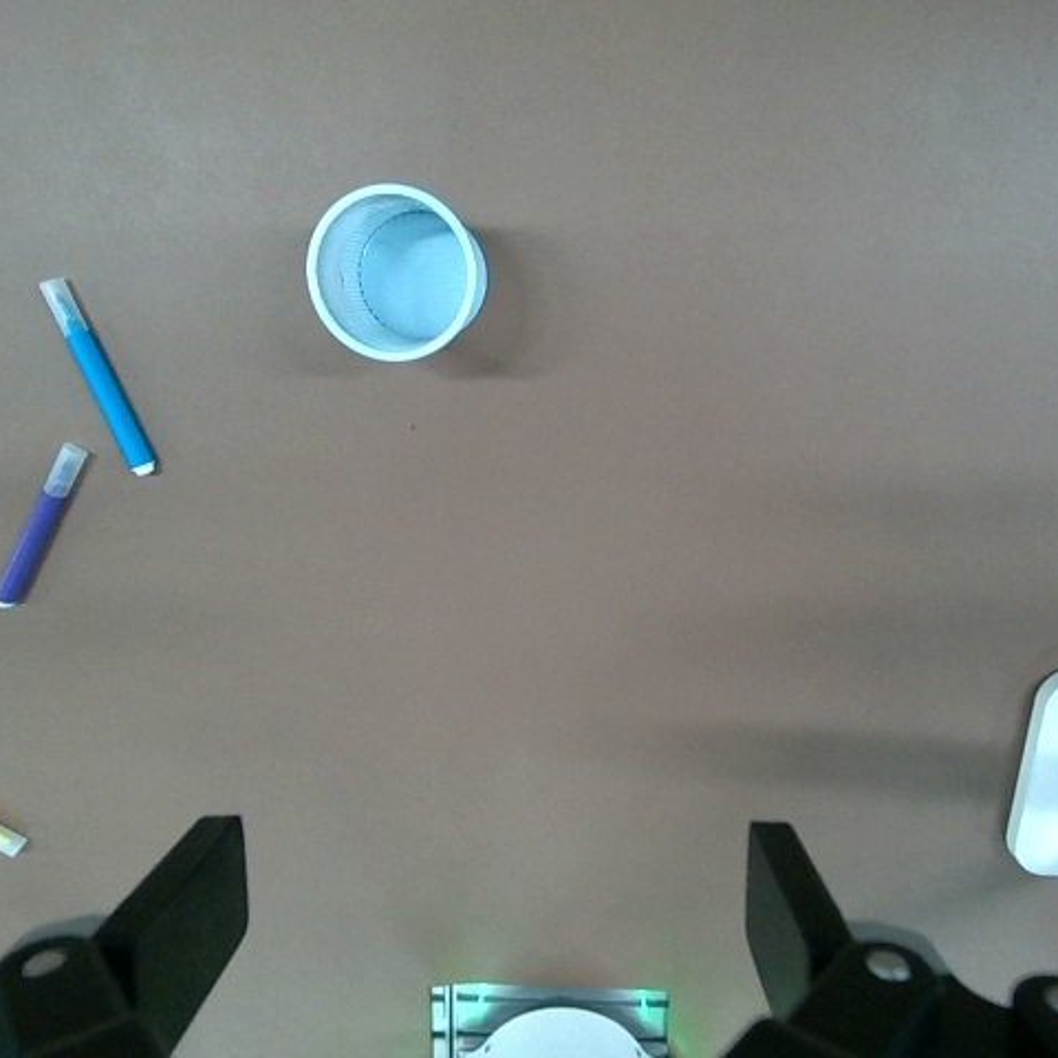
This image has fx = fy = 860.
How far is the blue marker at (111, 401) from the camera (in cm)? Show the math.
True size ≈ 13.3 cm
Edges: (51, 281), (147, 472)
Size in the image = √((147 - 51)² + (472 - 281)²) = 214 px
Distance from the camera = focal length · true size / size in the image = 860 · 13.3 / 214 = 53.4 cm
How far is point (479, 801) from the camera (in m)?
0.645
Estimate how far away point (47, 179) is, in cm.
52.6
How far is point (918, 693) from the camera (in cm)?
61.6
